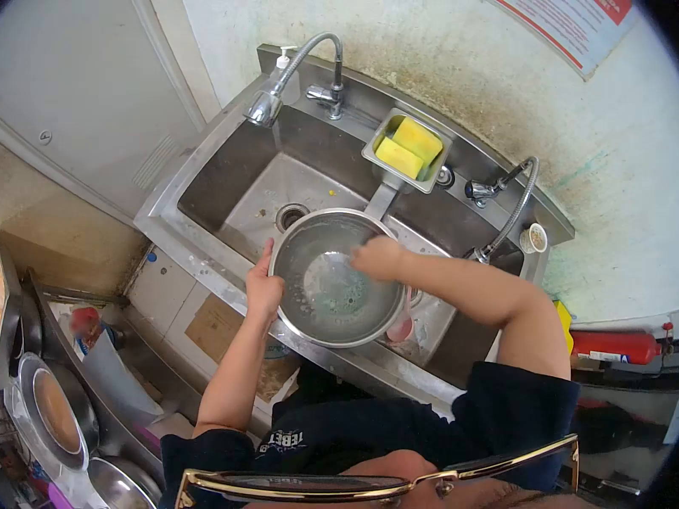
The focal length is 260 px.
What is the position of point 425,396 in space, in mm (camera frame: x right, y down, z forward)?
(194, 310, 493)

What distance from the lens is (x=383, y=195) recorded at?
0.586 m

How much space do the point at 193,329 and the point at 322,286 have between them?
1.045 meters

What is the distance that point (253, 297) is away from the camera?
37.8 cm

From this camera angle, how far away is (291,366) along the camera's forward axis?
125.9 centimetres

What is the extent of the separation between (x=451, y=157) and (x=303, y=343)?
56.6 centimetres

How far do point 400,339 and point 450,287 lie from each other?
48.8 centimetres

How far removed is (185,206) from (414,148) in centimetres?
57.4

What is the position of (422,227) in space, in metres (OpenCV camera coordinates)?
(0.261, -0.083, 0.796)

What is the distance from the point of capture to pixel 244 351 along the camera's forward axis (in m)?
0.339

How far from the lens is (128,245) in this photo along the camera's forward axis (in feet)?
3.454

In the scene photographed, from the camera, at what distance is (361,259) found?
1.504 feet

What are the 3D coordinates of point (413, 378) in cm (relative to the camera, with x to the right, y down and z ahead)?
(16.2, 26.4, 50.1)

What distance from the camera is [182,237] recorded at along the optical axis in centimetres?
51.6

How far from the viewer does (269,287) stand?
0.386m

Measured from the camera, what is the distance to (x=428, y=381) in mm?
504

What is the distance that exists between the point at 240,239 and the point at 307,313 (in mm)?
453
